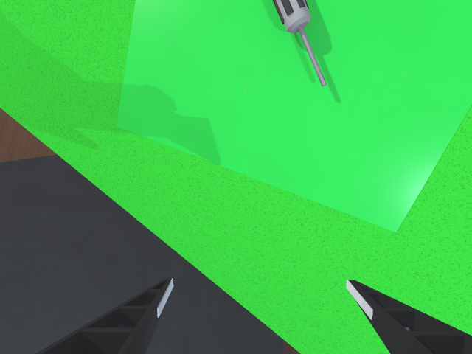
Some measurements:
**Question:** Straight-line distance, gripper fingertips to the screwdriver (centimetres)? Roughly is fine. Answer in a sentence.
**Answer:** Right now, the screwdriver is 20 cm from the gripper tips.

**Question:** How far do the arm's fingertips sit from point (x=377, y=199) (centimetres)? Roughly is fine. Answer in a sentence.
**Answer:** Measured at the fingertips, my distance to point (x=377, y=199) is 16 cm.

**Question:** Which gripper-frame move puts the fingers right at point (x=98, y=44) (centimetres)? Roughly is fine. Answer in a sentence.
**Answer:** In gripper coordinates, the offset from the fingertips to point (x=98, y=44) is 17 cm to the left, 19 cm up and 16 cm forward.

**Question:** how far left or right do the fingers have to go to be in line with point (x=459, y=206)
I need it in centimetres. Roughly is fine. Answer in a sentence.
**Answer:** Measured sideways from the fingers, the position of point (x=459, y=206) is 18 cm to the right.

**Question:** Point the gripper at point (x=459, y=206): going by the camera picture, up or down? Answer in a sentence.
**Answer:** For the jaws to point directly at point (x=459, y=206), the camera frame direction is up.

